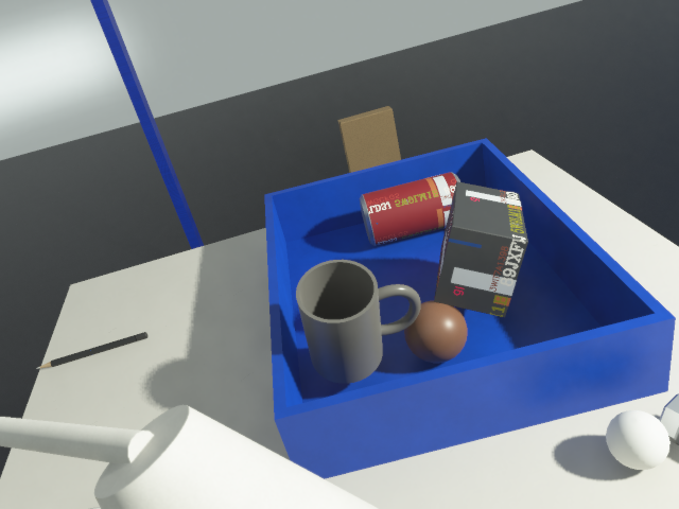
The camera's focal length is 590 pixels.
As the crow flies, the ball at <638, 440> to the spot at pixel <491, 434> is 107 millimeters.
From the mug at <352, 336> to the can at <407, 208> it is 270 millimeters.
Relative to the camera, the ball at <638, 440> sits at a depth of 393 millimeters.
